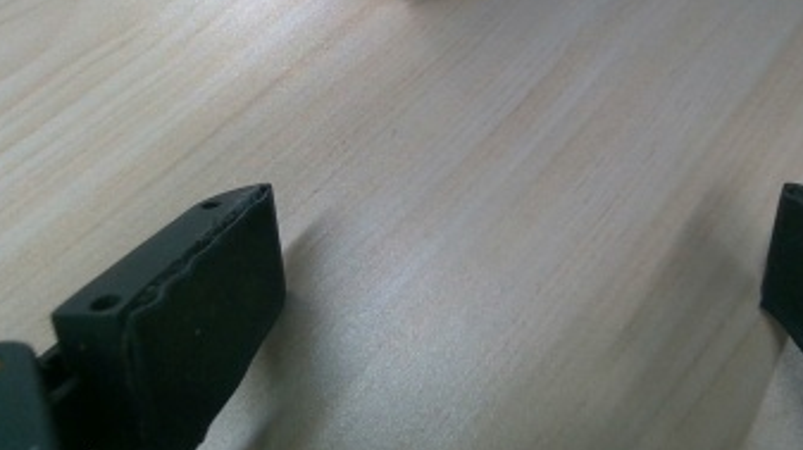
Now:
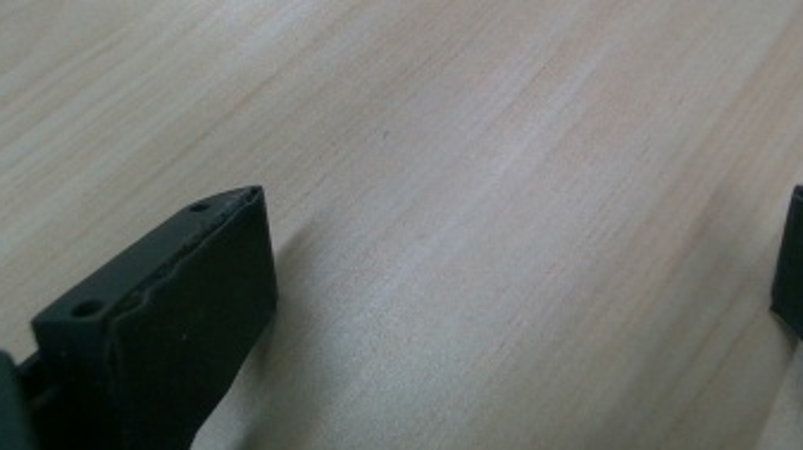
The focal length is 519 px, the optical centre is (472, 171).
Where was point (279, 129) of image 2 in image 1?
[290, 127]
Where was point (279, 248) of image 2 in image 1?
[288, 245]
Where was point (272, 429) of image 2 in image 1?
[279, 422]
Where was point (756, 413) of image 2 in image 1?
[759, 415]
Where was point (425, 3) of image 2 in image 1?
[435, 5]
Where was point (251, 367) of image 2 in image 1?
[260, 362]
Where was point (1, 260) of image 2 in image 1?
[15, 251]
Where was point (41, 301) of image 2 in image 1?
[55, 292]
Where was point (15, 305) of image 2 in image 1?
[29, 296]
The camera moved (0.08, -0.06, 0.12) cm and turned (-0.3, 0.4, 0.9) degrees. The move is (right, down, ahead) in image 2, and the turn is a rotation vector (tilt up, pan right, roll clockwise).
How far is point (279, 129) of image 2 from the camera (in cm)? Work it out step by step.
Same point in image 1: (290, 127)
Lens distortion: small
With the camera's turn undone = (290, 127) rotated by (0.3, -0.4, -0.9) degrees = (285, 127)
Parallax in x = 285 - 279 = 6 px, too small to triangulate
Depth by eye ≈ 11.7 cm
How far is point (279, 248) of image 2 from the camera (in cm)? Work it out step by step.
Same point in image 1: (288, 245)
Lens distortion: small
With the camera's turn undone = (288, 245) rotated by (0.3, -0.4, -0.9) degrees = (285, 245)
Parallax in x = 285 - 279 = 6 px, too small to triangulate
Depth by eye ≈ 10.4 cm
